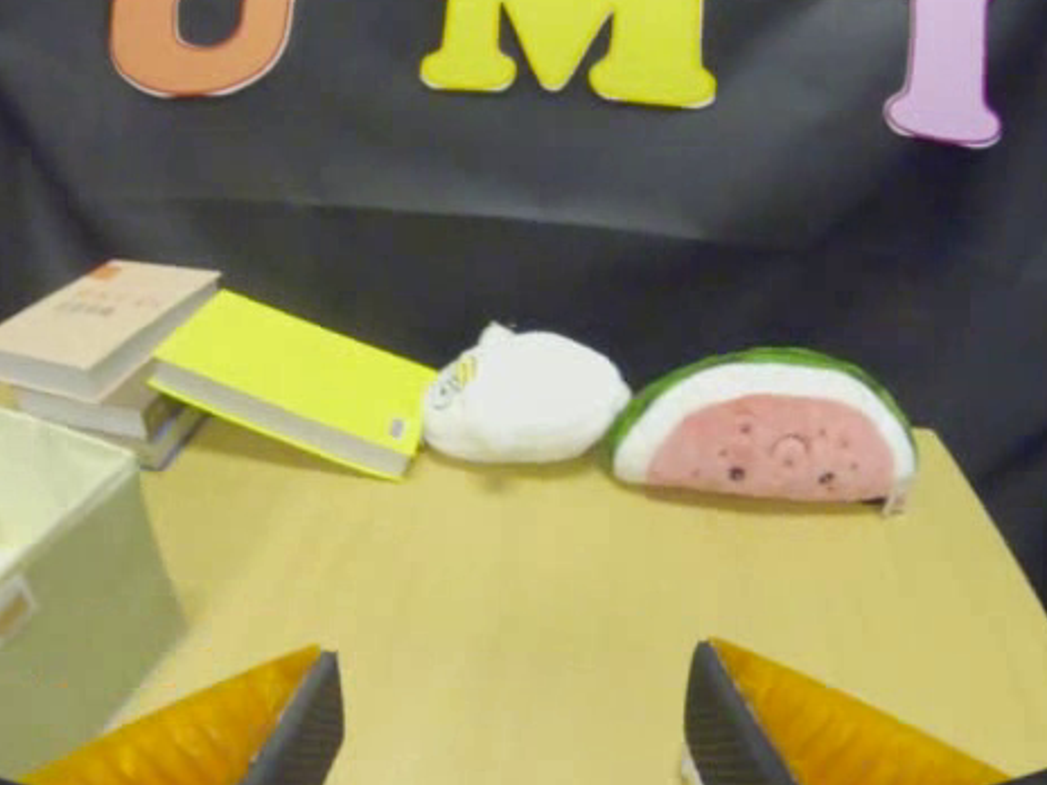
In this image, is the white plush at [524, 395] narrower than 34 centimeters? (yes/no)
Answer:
Yes
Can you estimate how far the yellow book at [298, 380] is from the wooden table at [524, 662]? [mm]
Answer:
381 millimeters
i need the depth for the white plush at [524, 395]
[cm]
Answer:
67.4 centimeters
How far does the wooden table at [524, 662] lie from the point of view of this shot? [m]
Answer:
0.464 meters
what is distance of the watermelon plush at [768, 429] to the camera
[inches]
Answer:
25.1 inches
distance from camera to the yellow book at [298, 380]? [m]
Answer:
0.688 meters
